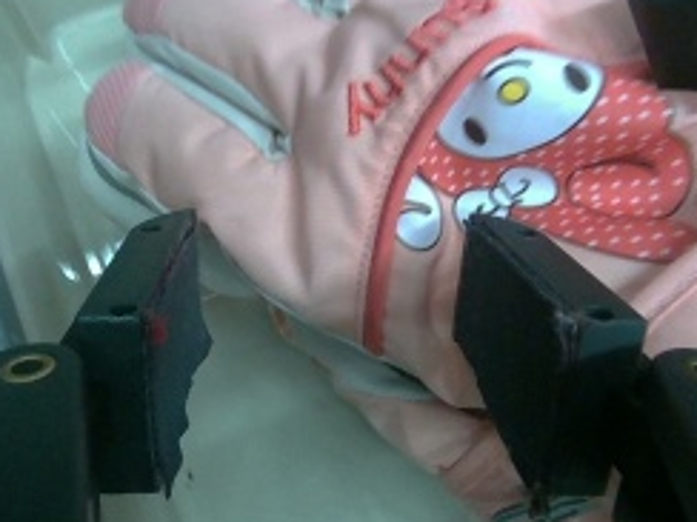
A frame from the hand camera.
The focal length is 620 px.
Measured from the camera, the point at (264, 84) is 10 cm away.
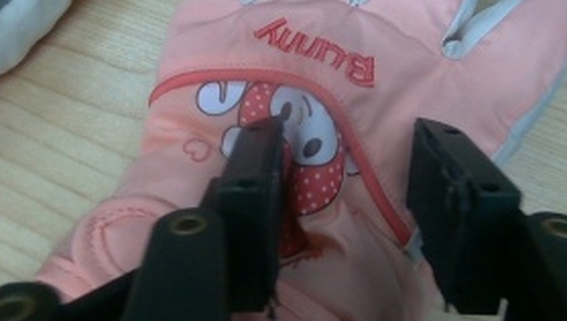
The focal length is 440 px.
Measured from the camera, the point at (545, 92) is 12 cm away.
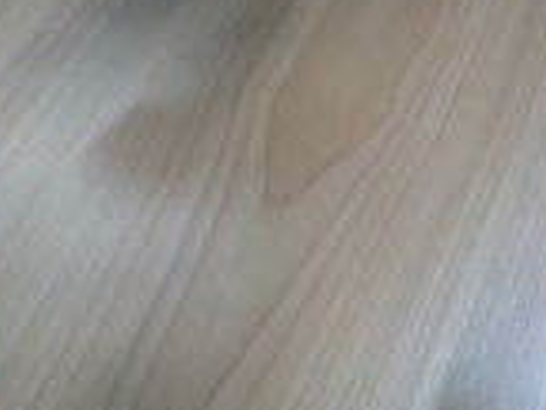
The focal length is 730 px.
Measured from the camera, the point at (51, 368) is 12 cm away.
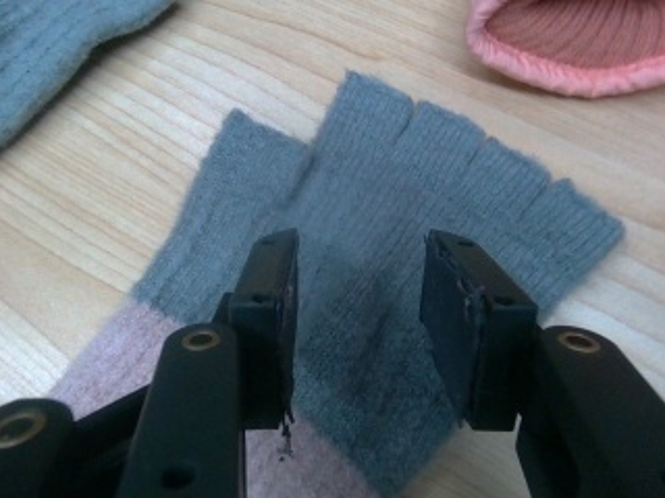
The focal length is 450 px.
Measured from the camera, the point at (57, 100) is 16 cm away.
